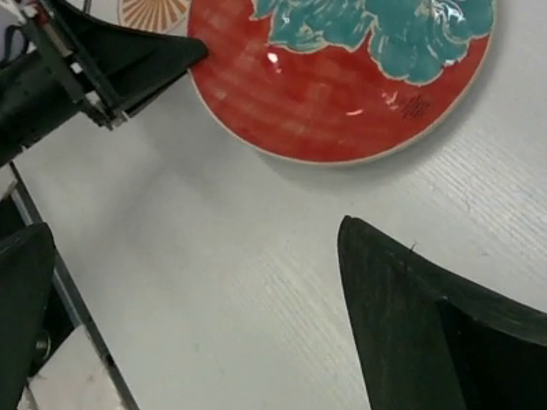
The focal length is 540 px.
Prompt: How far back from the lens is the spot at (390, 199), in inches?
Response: It's about 14.6 in away.

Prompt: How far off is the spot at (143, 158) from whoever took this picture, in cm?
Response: 49.7 cm.

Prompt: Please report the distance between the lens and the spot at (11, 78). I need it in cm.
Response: I'd say 35.0 cm.

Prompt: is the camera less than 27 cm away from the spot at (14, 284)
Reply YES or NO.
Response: YES

